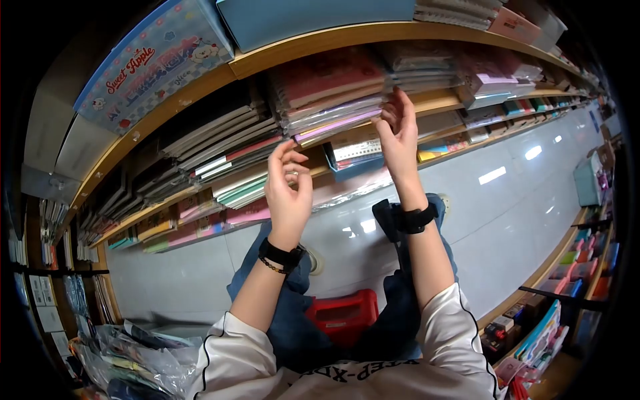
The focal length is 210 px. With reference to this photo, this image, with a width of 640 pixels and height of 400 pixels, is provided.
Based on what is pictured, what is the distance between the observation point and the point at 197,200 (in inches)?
17.92

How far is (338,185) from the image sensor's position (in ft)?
2.204

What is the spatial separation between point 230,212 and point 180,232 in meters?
0.277

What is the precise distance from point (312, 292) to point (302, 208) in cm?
61.6

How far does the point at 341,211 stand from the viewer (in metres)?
0.803

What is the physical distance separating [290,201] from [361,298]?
1.909ft

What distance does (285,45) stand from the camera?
5.37 inches

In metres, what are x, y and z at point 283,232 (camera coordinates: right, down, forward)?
(-0.043, 0.049, 0.273)

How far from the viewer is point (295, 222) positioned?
0.273 m

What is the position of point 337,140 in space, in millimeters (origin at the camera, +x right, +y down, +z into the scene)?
(43, -111, 398)

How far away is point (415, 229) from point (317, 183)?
0.405 metres

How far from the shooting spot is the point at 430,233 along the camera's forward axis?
262mm

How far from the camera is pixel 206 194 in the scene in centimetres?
44.6

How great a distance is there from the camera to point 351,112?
0.288 m

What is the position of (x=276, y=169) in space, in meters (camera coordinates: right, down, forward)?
(-0.051, -0.034, 0.259)

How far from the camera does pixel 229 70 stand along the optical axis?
0.143 metres
